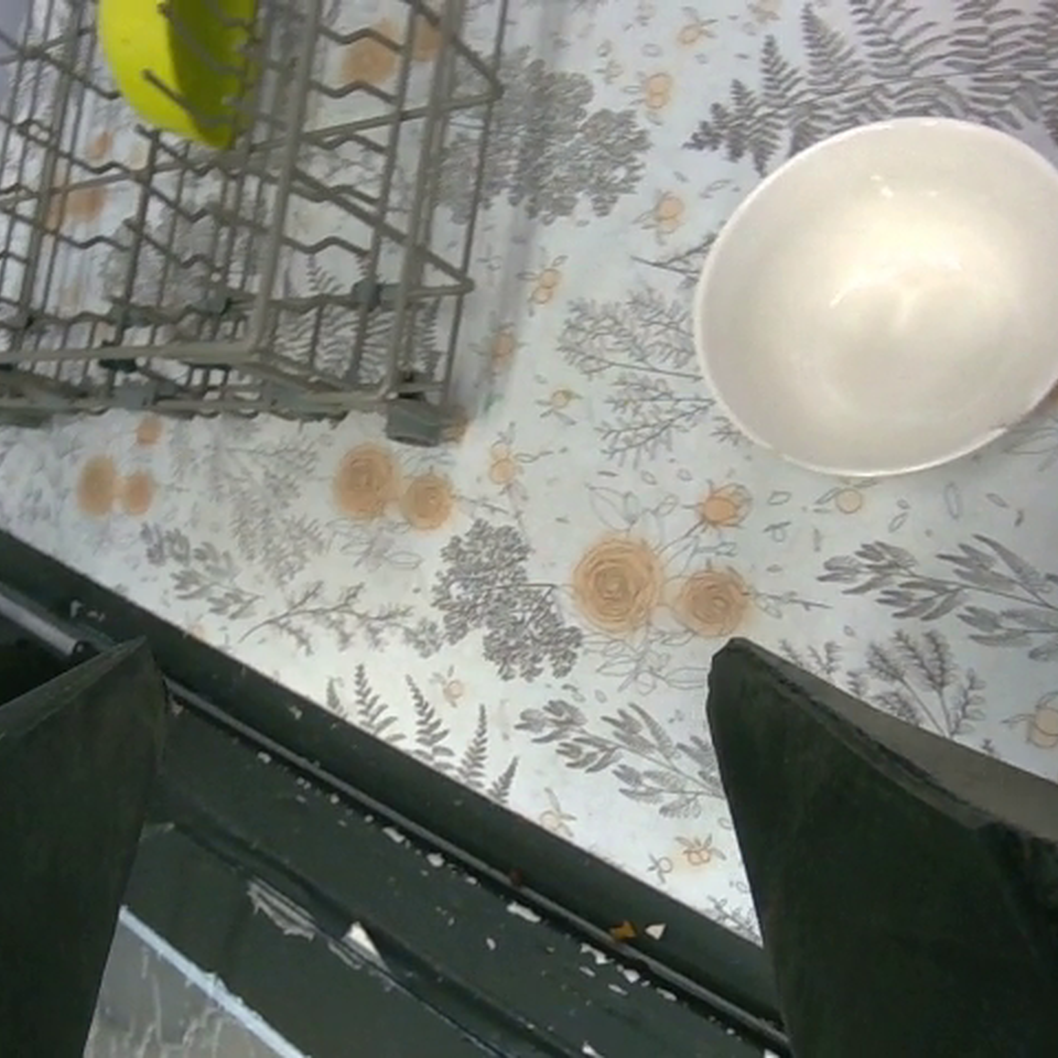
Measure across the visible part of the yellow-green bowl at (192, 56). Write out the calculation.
True span ≈ 6.5 cm
Edges: (115, 73), (250, 73)
Apparent span = 250 - 115 = 135 px
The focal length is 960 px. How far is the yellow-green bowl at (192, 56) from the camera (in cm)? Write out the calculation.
Distance from the camera = focal length · true span / apparent span = 960 · 6.5 / 135 = 46.2 cm
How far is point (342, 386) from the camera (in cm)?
39.1
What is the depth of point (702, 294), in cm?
32.9
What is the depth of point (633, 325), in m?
0.413
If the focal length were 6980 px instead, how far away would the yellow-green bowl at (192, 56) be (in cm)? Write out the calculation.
Distance from the camera = focal length · true span / apparent span = 6980 · 6.5 / 135 = 336.1 cm
